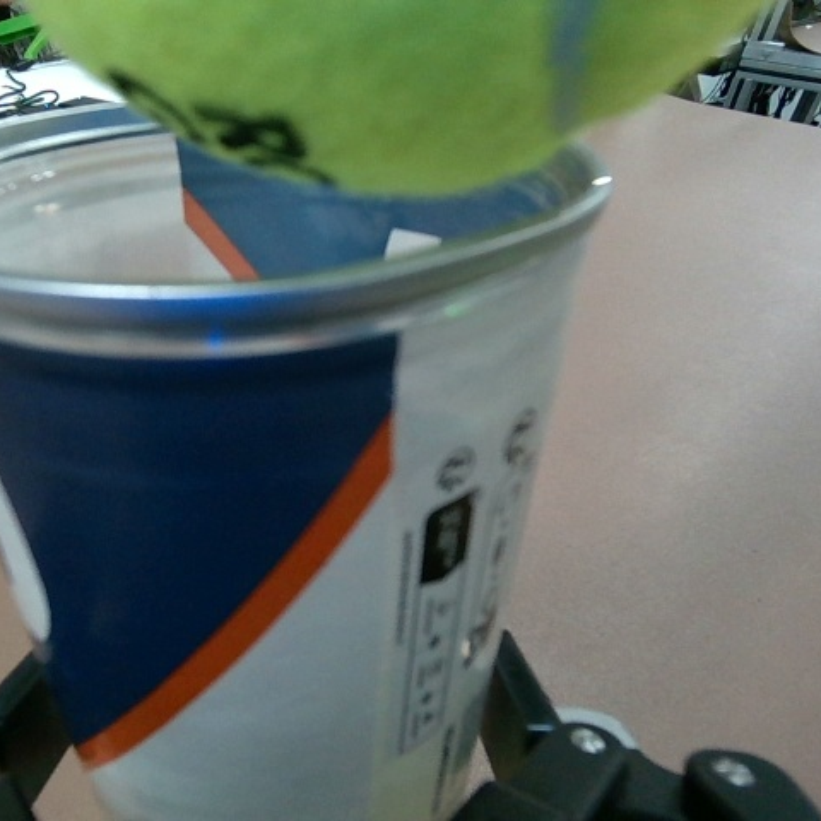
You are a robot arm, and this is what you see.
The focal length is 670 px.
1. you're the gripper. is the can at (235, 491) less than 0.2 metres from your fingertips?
yep
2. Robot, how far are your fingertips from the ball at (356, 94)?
5.2 inches
